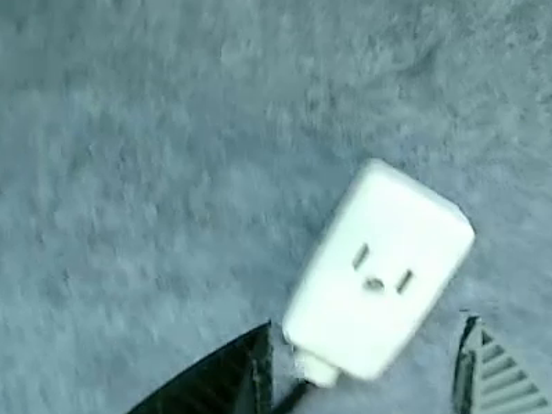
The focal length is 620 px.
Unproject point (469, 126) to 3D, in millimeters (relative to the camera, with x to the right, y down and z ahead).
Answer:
(49, -20, 157)

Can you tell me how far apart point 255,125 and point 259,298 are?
0.155 ft

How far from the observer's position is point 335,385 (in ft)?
0.577

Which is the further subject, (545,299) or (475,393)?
(545,299)

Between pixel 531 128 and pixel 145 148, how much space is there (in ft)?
0.323

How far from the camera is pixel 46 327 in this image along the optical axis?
18.2cm

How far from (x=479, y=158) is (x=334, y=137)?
37 mm

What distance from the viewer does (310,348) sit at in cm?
15.5

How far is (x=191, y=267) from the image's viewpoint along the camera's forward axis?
17.3 cm

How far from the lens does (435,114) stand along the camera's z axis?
0.515 ft

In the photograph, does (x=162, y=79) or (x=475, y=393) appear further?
(x=162, y=79)

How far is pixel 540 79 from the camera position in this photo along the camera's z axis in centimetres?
15.2

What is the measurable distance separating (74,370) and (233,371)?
3.43 inches

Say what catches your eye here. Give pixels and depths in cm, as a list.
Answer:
- white outlet socket [376,270]: 14.7 cm

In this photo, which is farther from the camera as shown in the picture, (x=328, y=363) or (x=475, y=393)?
(x=328, y=363)

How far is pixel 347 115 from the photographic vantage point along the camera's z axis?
159mm

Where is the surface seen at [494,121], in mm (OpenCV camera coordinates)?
(54, -21, 156)

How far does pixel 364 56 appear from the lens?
156 mm
